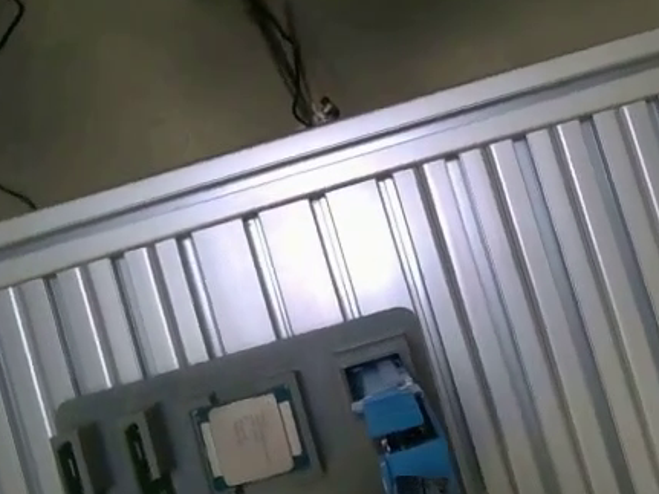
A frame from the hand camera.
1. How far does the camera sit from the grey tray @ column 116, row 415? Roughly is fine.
The distance between the lens and the grey tray @ column 116, row 415 is 13 inches.
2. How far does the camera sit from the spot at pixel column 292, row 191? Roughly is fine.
The distance between the lens and the spot at pixel column 292, row 191 is 13 inches.
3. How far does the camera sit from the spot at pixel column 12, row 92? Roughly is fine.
The distance between the lens and the spot at pixel column 12, row 92 is 49 inches.
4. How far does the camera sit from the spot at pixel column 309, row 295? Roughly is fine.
The distance between the lens and the spot at pixel column 309, row 295 is 13 inches.
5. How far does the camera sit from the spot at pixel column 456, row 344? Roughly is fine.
The distance between the lens and the spot at pixel column 456, row 344 is 13 inches.
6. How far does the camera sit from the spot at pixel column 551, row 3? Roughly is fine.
The distance between the lens and the spot at pixel column 551, row 3 is 46 inches.
